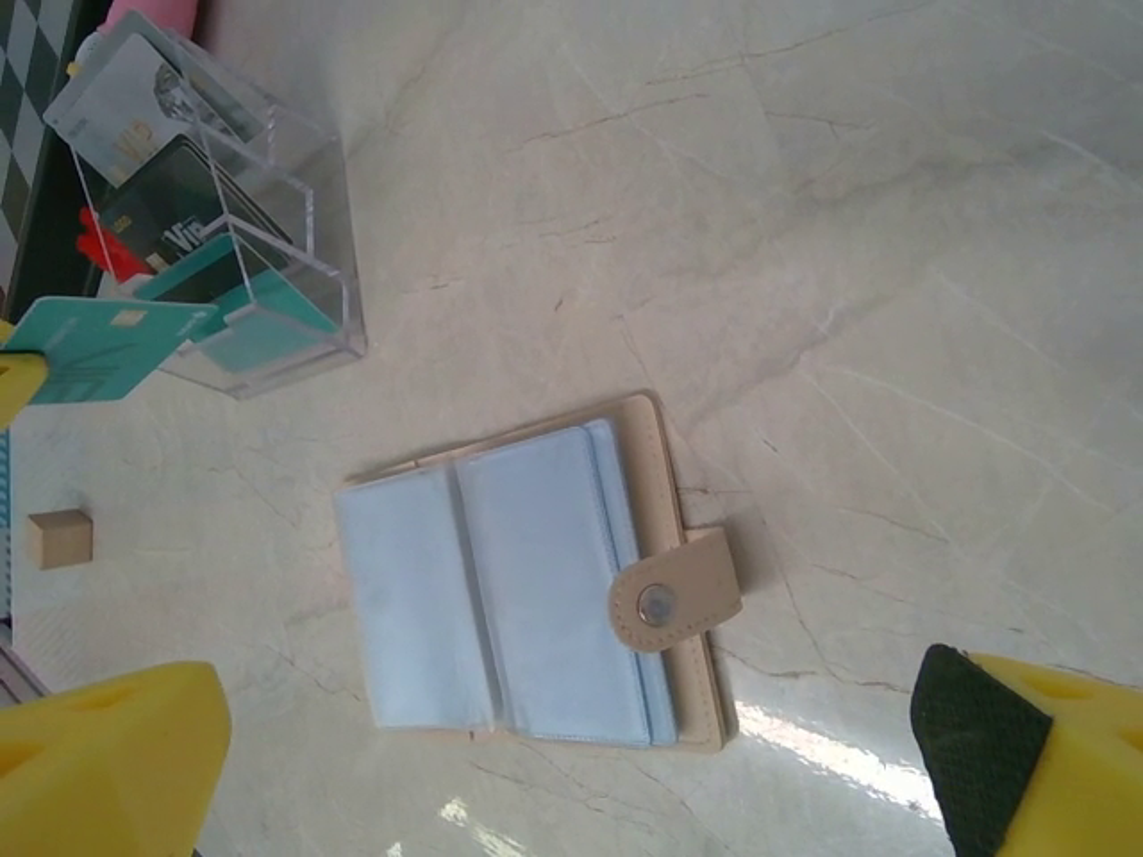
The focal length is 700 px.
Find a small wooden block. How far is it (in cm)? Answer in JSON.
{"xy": [59, 536], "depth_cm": 46.5}
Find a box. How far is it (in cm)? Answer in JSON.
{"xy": [233, 250], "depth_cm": 26.2}
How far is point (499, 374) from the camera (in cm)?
24.3
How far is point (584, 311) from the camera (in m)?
0.220
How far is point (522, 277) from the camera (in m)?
0.234
